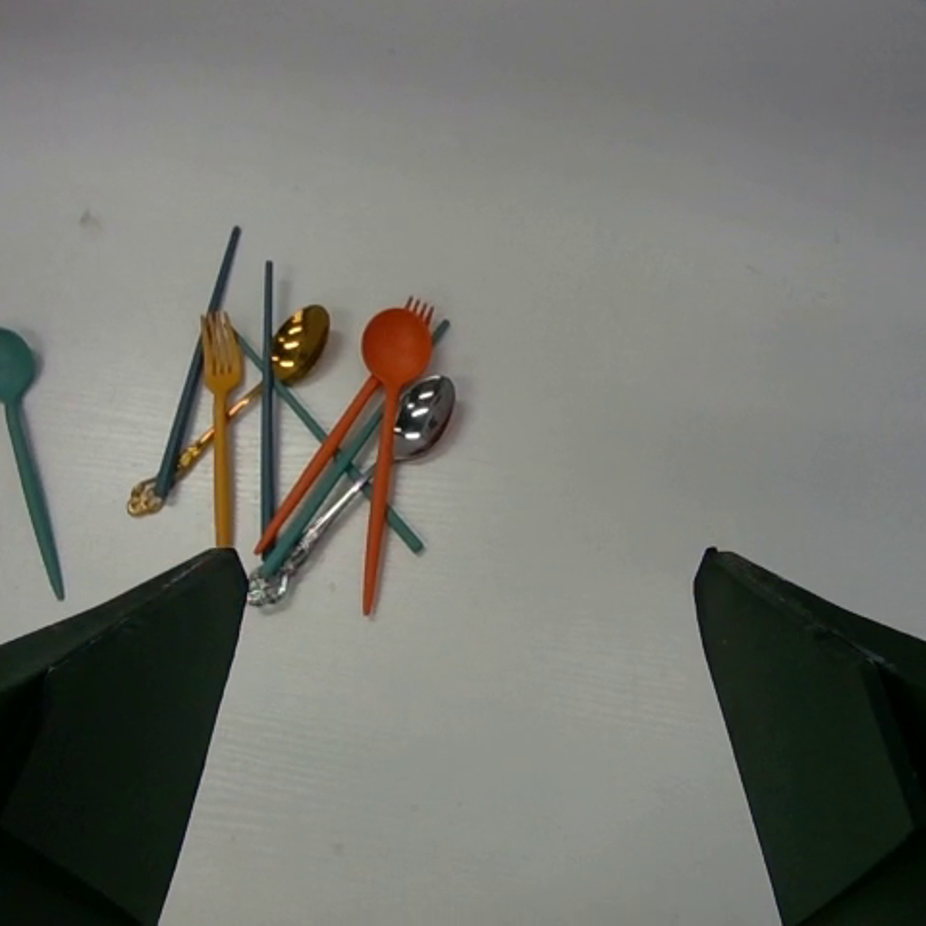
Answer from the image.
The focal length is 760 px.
- Would lining up on the teal spoon near [0, 369] mean heading right? Return a boolean.
- False
- So how far away from us is the teal spoon near [0, 369] in this picture?
- Around 460mm
